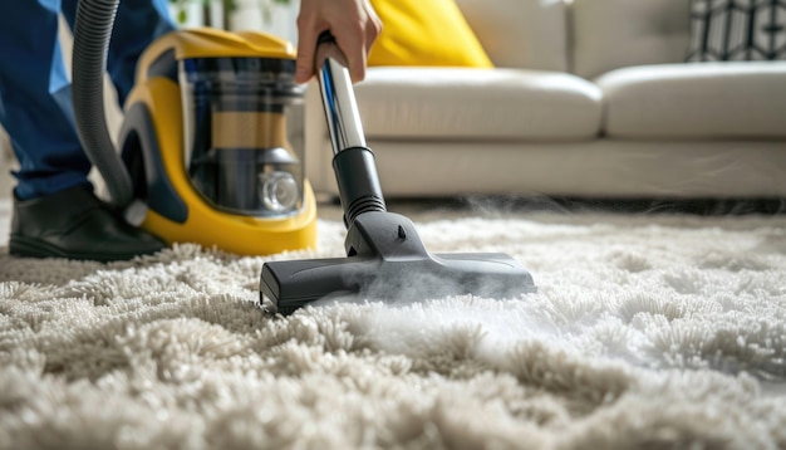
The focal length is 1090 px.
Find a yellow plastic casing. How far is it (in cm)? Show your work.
Pixel: (173, 167)
Edges: (171, 34), (246, 253)
Apparent size = sqrt((246 - 171)^2 + (253 - 34)^2) = 231 px
Physical size: about 33.9 cm
Depth = focal length * physical size / apparent size = 1090 * 33.9 / 231 = 160.0 cm
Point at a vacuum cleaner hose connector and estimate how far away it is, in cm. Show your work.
Pixel: (358, 182)
Edges: (352, 148), (363, 213)
Apparent size = sqrt((363 - 352)^2 + (213 - 148)^2) = 66 px
Physical size: about 7.8 cm
Depth = focal length * physical size / apparent size = 1090 * 7.8 / 66 = 128.8 cm
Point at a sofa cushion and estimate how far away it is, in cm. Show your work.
Pixel: (476, 103)
Edges: (358, 101), (599, 108)
Apparent size = sqrt((599 - 358)^2 + (108 - 101)^2) = 241 px
Physical size: about 51.2 cm
Depth = focal length * physical size / apparent size = 1090 * 51.2 / 241 = 231.6 cm
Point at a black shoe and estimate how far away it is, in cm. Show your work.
Pixel: (75, 229)
Edges: (13, 220), (165, 244)
Apparent size = sqrt((165 - 13)^2 + (244 - 220)^2) = 154 px
Physical size: about 22.5 cm
Depth = focal length * physical size / apparent size = 1090 * 22.5 / 154 = 159.3 cm
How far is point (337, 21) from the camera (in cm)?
138.2
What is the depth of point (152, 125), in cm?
162.8
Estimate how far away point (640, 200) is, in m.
2.462
